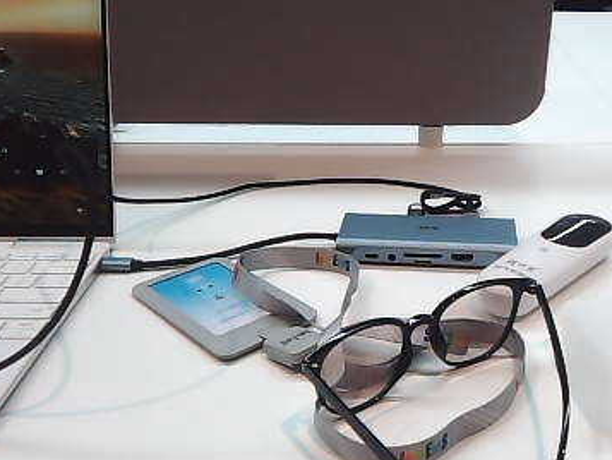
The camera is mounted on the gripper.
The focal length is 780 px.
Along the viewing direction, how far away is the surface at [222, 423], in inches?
About 14.6 in
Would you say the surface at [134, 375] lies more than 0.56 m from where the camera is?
No
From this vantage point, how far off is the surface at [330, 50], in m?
About 0.694 m
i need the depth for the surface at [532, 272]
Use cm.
About 45.1 cm
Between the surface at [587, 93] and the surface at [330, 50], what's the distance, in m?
About 0.363 m
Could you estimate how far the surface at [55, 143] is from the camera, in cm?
About 55.1 cm
